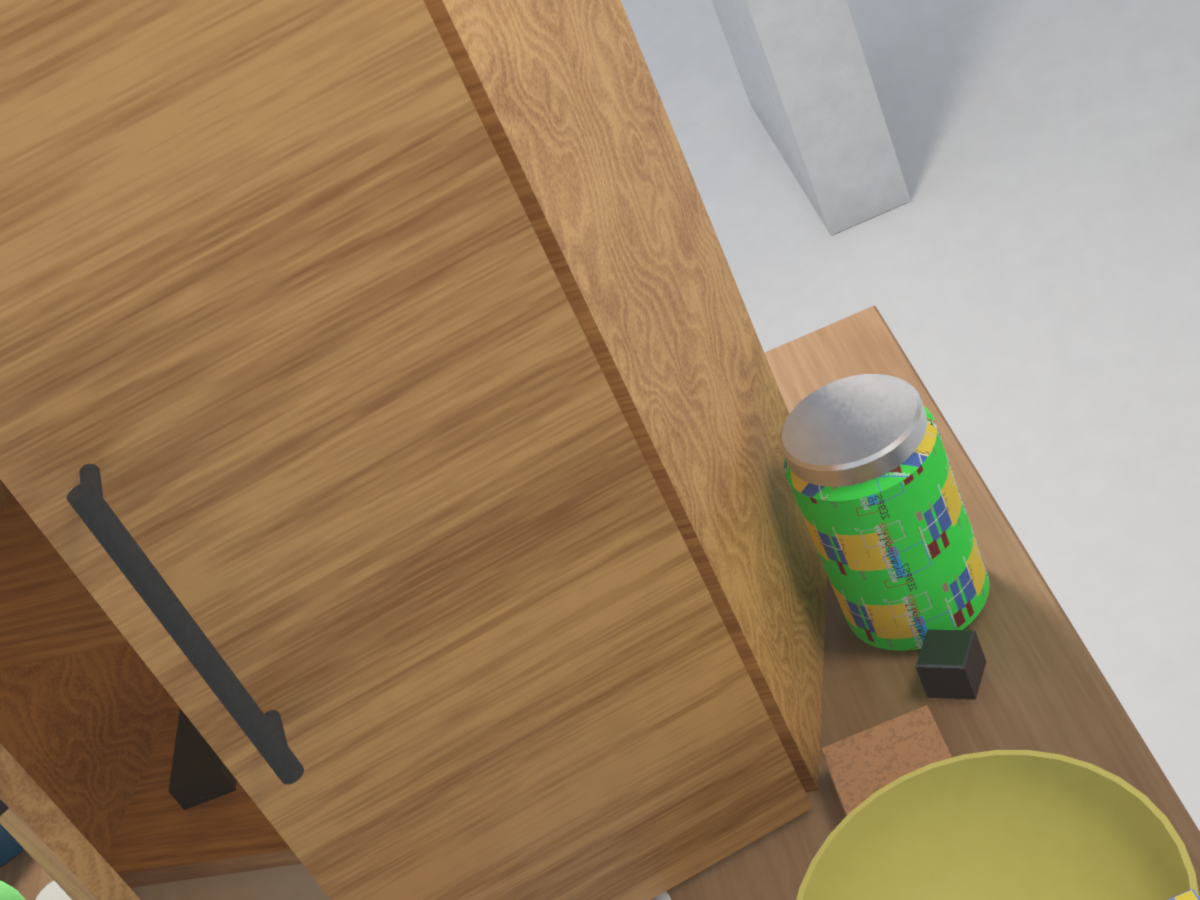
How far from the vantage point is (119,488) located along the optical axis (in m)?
0.651

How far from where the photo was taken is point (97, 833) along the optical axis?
40.49 inches

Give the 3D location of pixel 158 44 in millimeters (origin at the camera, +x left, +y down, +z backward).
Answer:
(154, -142, -576)

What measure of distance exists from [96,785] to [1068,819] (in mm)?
600

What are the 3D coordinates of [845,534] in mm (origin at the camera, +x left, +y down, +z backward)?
(-130, 45, -871)

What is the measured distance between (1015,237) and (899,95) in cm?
67.6

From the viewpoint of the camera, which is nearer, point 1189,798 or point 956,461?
point 956,461

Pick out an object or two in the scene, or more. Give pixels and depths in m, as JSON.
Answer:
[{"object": "jar", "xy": [884, 510], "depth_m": 0.856}]

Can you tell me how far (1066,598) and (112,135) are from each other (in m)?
1.825

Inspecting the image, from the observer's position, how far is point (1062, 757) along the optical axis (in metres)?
0.760

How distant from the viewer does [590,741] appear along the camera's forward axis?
31.16 inches

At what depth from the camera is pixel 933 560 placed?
882 millimetres

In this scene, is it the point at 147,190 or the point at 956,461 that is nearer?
the point at 147,190

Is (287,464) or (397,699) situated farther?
(397,699)

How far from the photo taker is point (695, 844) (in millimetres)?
847

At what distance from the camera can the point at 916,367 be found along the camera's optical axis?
106.70 inches

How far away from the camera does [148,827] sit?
3.403ft

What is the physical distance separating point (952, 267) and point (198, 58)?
2.436 meters
